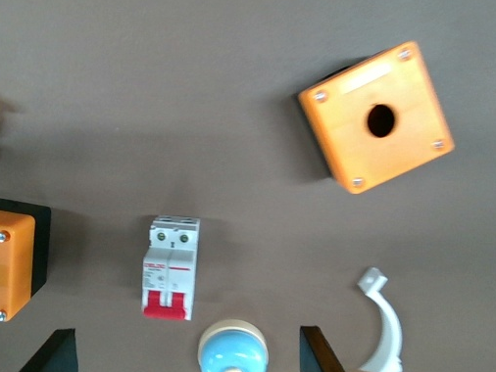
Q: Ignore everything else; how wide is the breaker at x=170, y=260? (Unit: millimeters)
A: around 39 millimeters
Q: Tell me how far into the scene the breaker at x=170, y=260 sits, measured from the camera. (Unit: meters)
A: around 0.277 meters
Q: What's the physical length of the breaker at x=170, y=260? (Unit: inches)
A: around 3.2 inches
